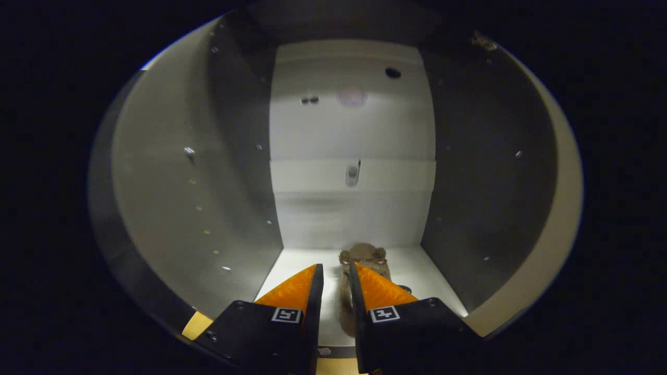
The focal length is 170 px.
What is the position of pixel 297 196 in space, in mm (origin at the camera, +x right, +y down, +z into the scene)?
(-82, 4, 340)

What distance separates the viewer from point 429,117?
0.924 ft

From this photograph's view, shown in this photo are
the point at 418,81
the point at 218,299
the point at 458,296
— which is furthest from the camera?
the point at 418,81

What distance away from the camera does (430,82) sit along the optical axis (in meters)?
0.245

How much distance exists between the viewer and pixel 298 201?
343 millimetres

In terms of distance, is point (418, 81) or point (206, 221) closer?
point (206, 221)

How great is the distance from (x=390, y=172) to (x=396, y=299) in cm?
27.7

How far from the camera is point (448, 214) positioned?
26.2cm

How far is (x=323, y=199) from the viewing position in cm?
34.0

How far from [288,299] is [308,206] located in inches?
10.55

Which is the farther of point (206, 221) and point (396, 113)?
point (396, 113)

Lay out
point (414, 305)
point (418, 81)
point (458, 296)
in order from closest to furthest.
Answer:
point (414, 305), point (458, 296), point (418, 81)

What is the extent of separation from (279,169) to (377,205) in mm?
214

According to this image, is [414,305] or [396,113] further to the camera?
[396,113]

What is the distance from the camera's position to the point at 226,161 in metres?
0.195

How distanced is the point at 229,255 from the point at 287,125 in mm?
280

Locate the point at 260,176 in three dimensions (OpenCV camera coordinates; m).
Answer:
(-0.141, -0.037, 0.287)

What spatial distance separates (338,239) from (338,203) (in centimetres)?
9.8

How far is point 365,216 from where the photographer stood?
34.8 cm

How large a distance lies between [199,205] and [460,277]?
0.384 m

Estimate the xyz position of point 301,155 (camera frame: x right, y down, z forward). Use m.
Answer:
(-0.069, -0.086, 0.317)

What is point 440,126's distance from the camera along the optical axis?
0.873ft

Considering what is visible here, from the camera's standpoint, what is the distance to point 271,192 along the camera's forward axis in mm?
331
